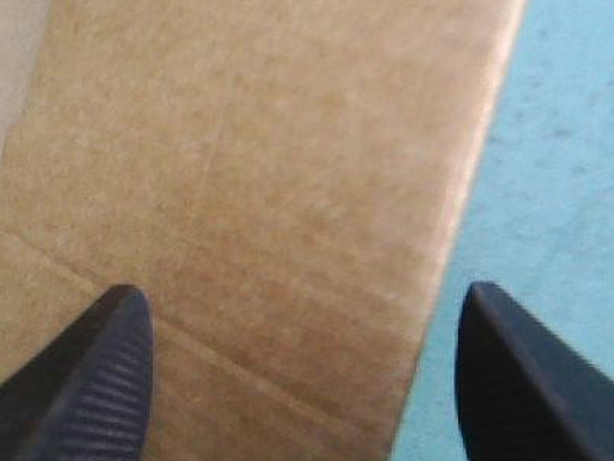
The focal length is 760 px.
Prompt: What is the depth value of point (588, 252)?
Response: 22.8 cm

Prompt: From the camera's viewpoint, is point (170, 349) closer in than point (503, 338)? Answer yes or no.
Response: No

Prompt: Checking: how far is point (579, 421) from point (84, 184)?
Response: 10.1 cm

Prompt: Between point (280, 42) and point (514, 450), how far is it?
Response: 6.9 cm

Prompt: How far off is point (170, 349) from point (588, 252)?
Response: 14.3 cm

Prompt: Would you say point (84, 184) sits under 6.8 cm away from the camera? Answer yes or no.
Response: No

